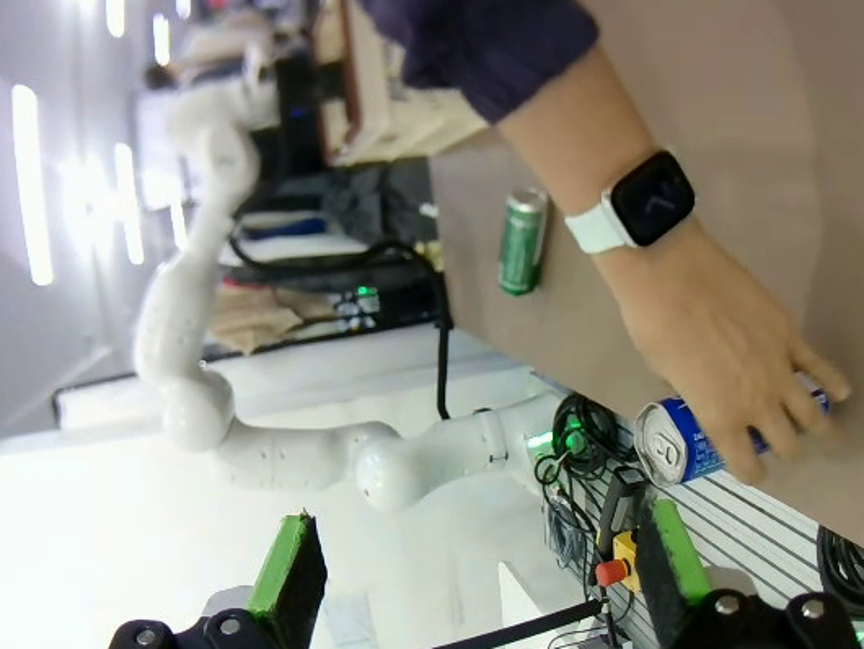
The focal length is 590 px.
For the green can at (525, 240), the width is 0.052 m.
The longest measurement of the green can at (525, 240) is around 0.135 m.
